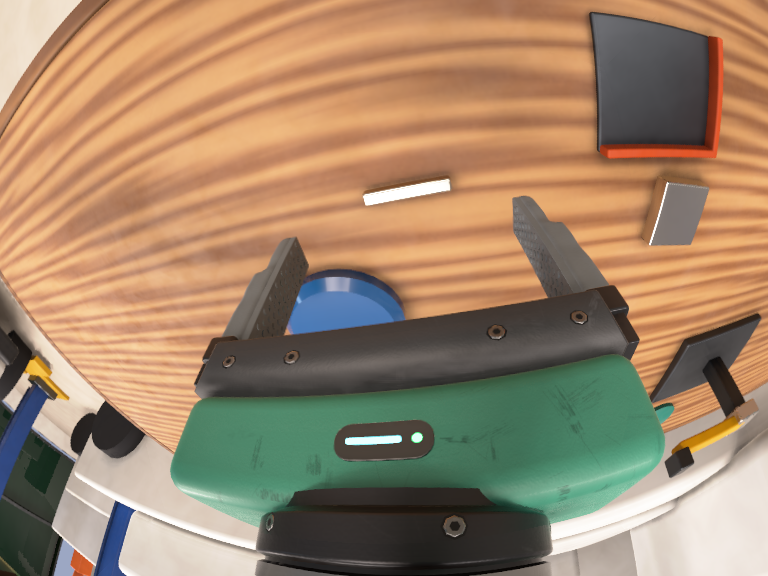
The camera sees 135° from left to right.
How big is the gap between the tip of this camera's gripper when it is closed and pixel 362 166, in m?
0.072

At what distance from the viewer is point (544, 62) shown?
15.1 cm

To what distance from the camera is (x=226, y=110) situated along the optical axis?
0.587 feet

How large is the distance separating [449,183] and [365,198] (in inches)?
2.23

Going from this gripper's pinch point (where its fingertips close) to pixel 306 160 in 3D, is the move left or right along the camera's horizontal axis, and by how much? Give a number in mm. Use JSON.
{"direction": "left", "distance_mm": 63}

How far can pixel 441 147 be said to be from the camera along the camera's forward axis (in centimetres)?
19.4

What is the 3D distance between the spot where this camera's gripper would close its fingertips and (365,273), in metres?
0.104

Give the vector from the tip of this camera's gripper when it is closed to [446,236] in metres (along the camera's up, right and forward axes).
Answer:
(0.010, 0.036, 0.075)

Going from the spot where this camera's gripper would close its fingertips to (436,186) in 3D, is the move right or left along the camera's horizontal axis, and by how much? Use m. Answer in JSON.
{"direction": "right", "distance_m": 0.024}

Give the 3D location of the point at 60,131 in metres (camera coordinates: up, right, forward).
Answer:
(0.146, -0.301, 0.169)

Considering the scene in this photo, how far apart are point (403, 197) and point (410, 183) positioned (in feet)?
0.035

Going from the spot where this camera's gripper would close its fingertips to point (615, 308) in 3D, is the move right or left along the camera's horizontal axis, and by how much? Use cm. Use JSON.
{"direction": "right", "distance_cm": 5.7}

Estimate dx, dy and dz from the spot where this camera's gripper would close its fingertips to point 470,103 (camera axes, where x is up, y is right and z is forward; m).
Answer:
(0.086, 0.043, 0.012)

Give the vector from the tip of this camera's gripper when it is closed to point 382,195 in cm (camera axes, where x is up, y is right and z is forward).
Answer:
(3.3, -1.1, 4.8)

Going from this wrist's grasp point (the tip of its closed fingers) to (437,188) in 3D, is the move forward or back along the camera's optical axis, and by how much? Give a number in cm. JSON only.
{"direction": "forward", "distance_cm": 4.3}

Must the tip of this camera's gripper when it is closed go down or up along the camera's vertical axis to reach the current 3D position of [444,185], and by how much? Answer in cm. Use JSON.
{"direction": "up", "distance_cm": 3.9}

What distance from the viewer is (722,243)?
211mm

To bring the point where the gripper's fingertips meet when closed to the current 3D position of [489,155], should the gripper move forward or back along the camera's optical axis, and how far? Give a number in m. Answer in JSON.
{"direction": "forward", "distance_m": 0.033}

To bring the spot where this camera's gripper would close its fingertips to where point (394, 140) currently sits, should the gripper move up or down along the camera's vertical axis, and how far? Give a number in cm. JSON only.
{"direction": "up", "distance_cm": 6.6}
